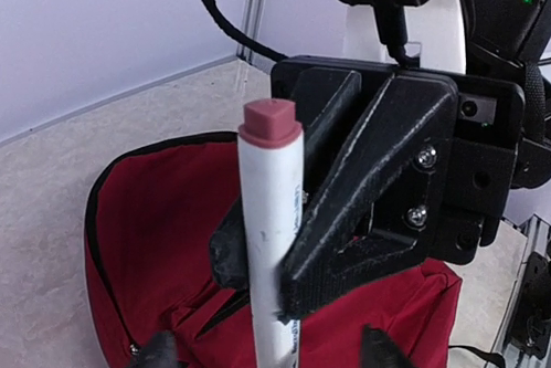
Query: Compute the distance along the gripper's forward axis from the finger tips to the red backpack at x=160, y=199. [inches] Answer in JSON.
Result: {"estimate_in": 11.3}
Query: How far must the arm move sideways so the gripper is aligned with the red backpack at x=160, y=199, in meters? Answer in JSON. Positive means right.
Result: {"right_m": -0.111}
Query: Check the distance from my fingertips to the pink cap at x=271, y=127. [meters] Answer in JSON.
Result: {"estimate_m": 0.060}
